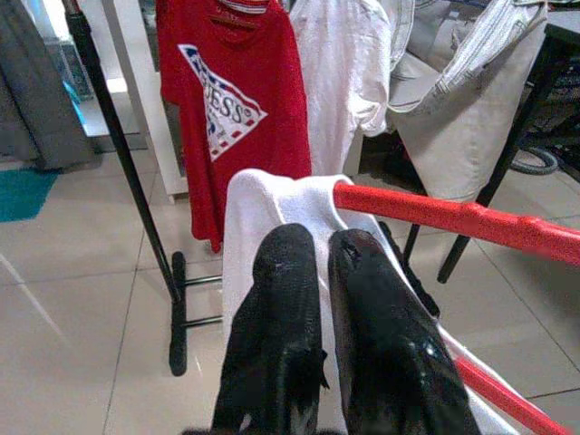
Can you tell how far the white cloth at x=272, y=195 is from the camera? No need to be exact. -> 12 centimetres.
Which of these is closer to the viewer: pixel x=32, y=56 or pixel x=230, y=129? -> Pixel x=230, y=129.
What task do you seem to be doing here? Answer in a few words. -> Handling laundry on a drying rack
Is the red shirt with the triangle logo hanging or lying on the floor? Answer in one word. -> Hanging
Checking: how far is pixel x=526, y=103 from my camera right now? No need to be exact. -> 73 centimetres.
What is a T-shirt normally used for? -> It is worn to clothe the upper body.
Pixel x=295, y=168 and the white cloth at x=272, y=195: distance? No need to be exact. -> 50 centimetres.
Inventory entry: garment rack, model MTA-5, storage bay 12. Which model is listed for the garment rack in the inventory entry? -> The garment rack is listed as model MTA-5.
